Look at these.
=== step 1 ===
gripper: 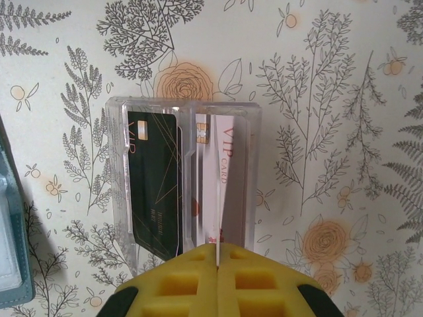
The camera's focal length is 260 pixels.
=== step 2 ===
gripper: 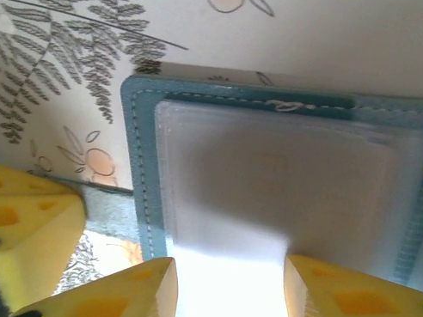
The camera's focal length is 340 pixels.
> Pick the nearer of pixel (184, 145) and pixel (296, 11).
Pixel (296, 11).
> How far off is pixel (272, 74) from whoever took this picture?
Approx. 7.8 cm.
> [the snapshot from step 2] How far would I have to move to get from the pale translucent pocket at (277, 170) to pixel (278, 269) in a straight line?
Approx. 3.3 cm.
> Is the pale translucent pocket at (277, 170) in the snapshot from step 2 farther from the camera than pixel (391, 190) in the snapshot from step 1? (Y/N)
N.
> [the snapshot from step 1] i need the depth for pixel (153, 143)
Approx. 14.4 cm.
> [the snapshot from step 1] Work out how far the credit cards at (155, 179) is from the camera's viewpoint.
Approx. 14.8 cm.
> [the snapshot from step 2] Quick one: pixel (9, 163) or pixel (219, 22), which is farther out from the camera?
Pixel (9, 163).
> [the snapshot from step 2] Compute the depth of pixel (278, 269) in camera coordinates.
Approx. 9.9 cm.
